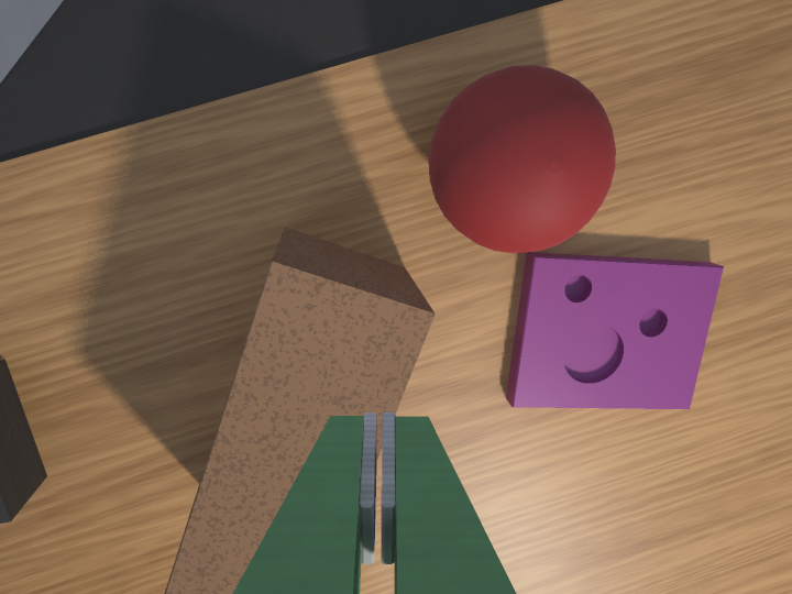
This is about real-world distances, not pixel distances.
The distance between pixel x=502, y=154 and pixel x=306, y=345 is 74 mm.
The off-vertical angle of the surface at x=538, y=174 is 81 degrees.
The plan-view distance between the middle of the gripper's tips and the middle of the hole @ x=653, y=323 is 120 mm.
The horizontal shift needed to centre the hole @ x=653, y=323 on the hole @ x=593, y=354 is 26 mm.
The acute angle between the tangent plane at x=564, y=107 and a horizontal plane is 36 degrees.
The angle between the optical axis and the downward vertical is 18 degrees.
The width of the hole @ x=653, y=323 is 12 mm.
